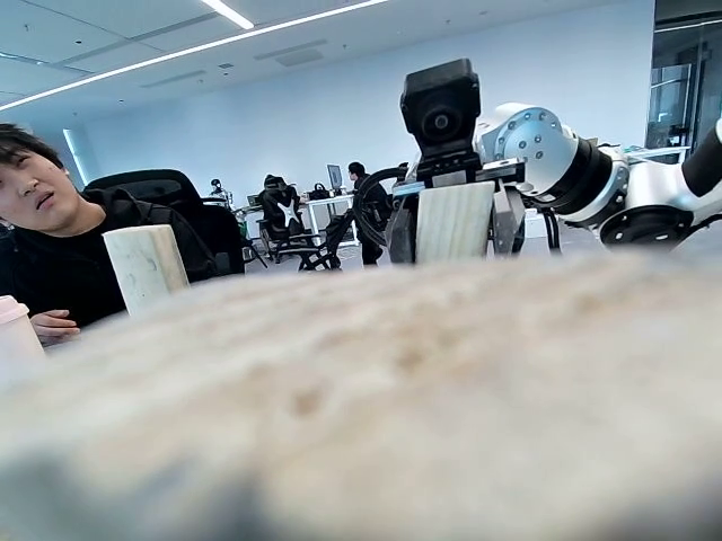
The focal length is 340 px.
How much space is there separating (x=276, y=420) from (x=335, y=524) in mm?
40

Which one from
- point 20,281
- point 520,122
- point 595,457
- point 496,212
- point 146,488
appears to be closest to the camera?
point 595,457

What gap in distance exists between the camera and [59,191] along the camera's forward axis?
80.0 cm

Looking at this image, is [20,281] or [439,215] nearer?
[439,215]

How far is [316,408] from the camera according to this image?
0.104 metres

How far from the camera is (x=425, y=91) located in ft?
0.733

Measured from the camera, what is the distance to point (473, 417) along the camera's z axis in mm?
74

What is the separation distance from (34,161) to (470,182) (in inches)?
40.26

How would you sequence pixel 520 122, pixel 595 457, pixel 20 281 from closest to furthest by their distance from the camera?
pixel 595 457 < pixel 520 122 < pixel 20 281

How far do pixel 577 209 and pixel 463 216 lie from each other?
19.1cm

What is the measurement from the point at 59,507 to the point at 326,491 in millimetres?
74

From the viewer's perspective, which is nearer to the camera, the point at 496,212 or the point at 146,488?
the point at 146,488

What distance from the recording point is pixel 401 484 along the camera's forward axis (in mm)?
64

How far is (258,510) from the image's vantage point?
7.4 centimetres

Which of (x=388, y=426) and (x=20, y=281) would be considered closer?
(x=388, y=426)

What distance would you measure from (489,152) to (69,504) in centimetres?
31.6

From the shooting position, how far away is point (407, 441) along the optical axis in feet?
0.226

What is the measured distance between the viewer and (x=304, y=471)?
8.2 centimetres

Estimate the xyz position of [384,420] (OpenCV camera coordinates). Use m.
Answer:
(0.003, 0.035, 0.095)

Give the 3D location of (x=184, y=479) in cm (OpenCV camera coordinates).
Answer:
(-4.7, 4.6, 8.5)

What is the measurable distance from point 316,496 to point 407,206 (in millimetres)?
190

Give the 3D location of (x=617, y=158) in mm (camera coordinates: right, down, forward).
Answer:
(239, -135, 332)

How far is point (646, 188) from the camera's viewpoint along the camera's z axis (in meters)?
0.323
